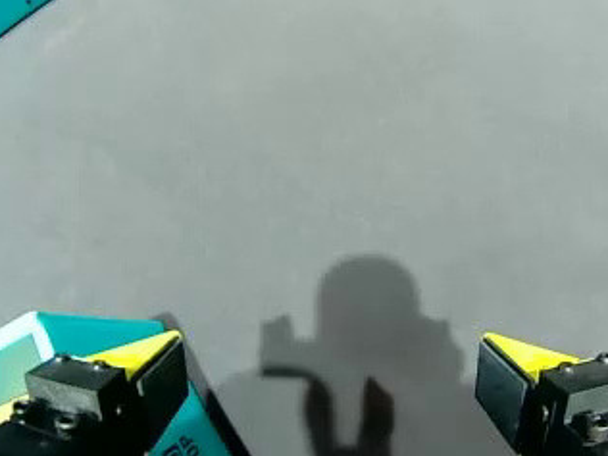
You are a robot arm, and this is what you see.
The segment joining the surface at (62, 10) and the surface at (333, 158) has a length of 37.4 cm.
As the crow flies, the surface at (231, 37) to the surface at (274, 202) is 16.2 cm.
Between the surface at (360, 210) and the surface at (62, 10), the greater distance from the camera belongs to the surface at (62, 10).
